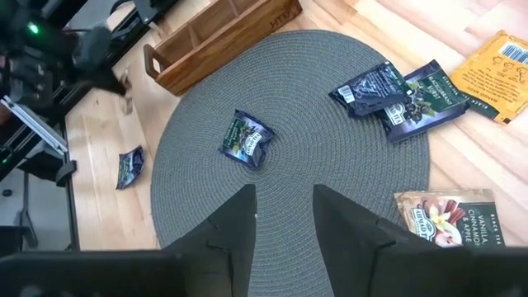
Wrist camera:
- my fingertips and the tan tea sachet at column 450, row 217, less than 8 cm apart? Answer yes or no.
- No.
